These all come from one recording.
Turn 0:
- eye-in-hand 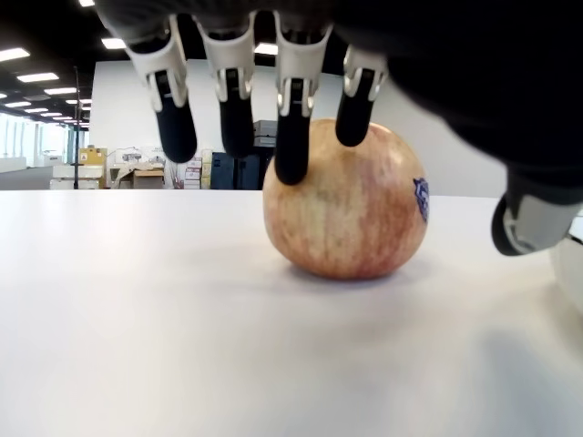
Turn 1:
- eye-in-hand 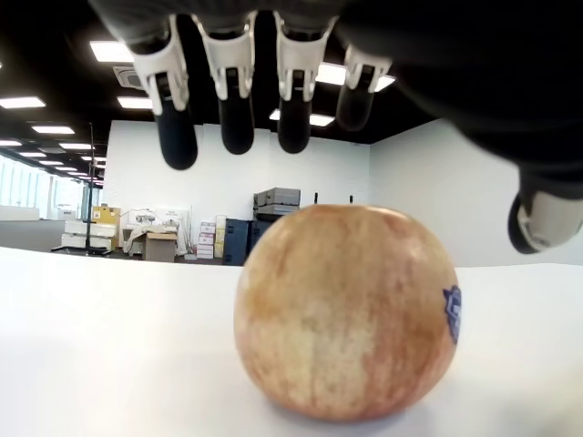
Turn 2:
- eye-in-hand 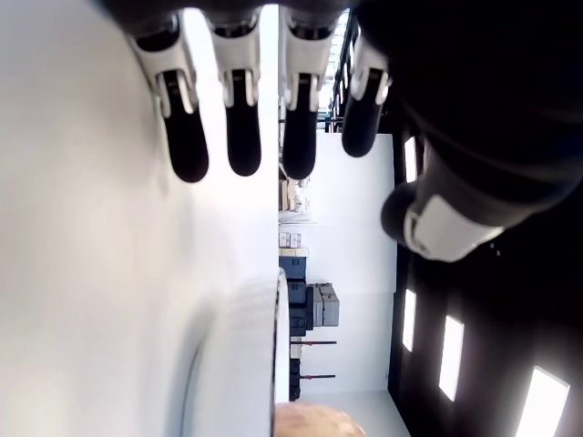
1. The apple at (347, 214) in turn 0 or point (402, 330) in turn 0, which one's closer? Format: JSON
{"estimate": "point (402, 330) in turn 0"}
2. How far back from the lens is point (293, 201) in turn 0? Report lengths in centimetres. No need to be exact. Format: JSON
{"estimate_cm": 15}
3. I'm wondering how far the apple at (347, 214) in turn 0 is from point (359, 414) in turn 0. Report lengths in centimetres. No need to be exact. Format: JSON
{"estimate_cm": 8}
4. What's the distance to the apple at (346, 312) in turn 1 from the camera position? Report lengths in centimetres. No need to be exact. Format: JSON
{"estimate_cm": 9}
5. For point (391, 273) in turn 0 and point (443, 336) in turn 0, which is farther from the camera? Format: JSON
{"estimate": "point (391, 273) in turn 0"}
